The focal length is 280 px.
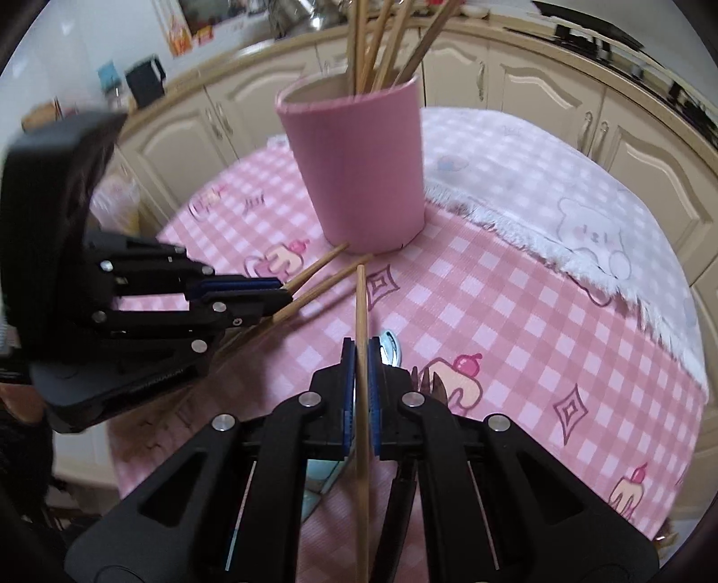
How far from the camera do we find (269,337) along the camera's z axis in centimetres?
16.9

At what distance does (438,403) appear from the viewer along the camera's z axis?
0.08 m

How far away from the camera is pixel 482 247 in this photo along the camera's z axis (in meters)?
0.18

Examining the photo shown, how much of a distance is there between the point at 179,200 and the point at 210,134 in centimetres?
34.3

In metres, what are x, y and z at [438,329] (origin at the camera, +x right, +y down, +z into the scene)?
(0.044, 0.031, 0.154)

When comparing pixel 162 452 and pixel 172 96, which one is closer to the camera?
pixel 162 452

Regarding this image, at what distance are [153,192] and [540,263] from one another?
51.50 inches

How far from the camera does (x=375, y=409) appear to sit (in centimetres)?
7.9

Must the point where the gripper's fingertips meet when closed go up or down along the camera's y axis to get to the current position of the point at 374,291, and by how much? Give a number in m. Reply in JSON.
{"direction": "up", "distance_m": 0.027}

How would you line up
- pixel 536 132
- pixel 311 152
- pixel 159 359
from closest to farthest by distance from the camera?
1. pixel 159 359
2. pixel 311 152
3. pixel 536 132

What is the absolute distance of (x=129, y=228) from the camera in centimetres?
84.0

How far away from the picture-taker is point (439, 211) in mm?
205

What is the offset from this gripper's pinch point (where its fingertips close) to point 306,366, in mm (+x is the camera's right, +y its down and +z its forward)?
(-33, 16, 25)

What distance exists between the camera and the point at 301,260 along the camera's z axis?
0.20 metres

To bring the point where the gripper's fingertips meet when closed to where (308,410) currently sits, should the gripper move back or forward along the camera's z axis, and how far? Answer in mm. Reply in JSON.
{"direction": "back", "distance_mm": 55}

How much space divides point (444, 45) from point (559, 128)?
0.55m

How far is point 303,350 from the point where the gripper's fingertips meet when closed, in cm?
4.9

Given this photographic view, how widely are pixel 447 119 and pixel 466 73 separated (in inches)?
28.02

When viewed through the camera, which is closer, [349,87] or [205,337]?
[205,337]

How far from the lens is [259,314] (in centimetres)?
13.9

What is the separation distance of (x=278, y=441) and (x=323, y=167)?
4.99 inches

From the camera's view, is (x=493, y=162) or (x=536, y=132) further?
(x=536, y=132)

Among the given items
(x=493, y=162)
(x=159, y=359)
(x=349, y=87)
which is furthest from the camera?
(x=493, y=162)

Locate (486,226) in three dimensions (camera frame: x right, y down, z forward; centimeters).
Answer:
(9.2, -3.6, 18.8)

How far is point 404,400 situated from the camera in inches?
3.09

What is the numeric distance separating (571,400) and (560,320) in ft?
0.17

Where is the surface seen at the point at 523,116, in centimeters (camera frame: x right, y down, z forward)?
(47.2, -46.6, 60.6)
